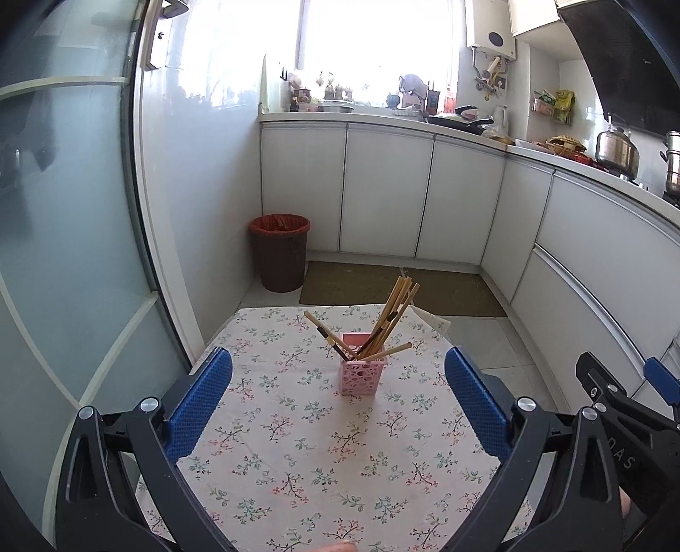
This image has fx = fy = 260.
[INFO] point [144, 272] depth: 35.9cm
[INFO] point [159, 418] depth: 6.0cm
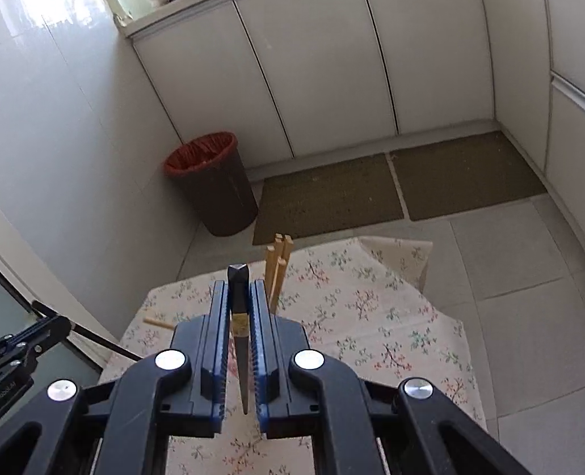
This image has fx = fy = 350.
[INFO] point [247, 442] depth: 43.4cm
[INFO] point [255, 164] depth: 135.1cm
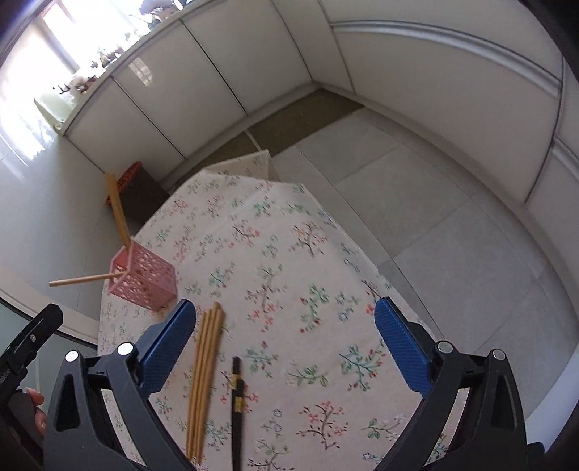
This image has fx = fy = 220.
[INFO] point [388, 169] depth: 60.6cm
[INFO] point [444, 184] depth: 49.8cm
